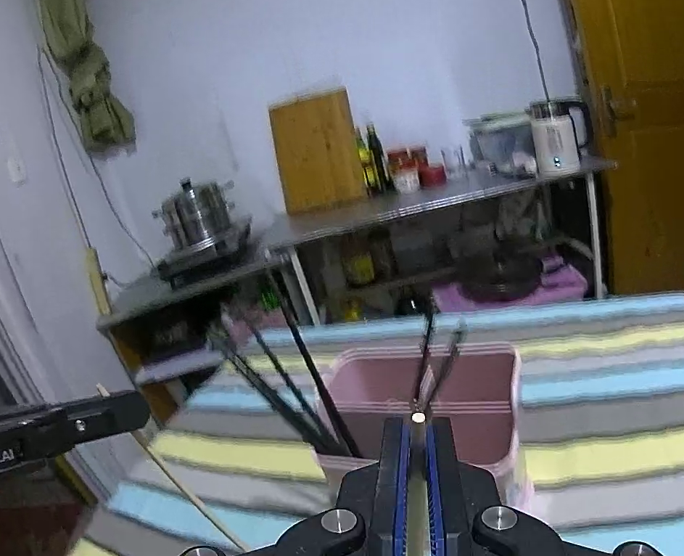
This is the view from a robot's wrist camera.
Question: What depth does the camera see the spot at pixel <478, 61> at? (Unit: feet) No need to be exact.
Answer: about 5 ft

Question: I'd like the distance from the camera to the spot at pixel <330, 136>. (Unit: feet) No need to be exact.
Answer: about 5 ft

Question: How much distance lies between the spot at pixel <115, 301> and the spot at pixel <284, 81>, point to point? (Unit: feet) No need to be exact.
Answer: about 3 ft

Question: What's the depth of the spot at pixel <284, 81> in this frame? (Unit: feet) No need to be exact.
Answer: about 5 ft

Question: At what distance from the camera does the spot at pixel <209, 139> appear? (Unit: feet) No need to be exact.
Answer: about 6 ft

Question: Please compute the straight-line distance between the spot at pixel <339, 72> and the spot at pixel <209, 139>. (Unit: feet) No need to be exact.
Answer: about 2 ft

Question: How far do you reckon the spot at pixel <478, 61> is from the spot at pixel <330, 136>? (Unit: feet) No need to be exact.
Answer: about 2 ft

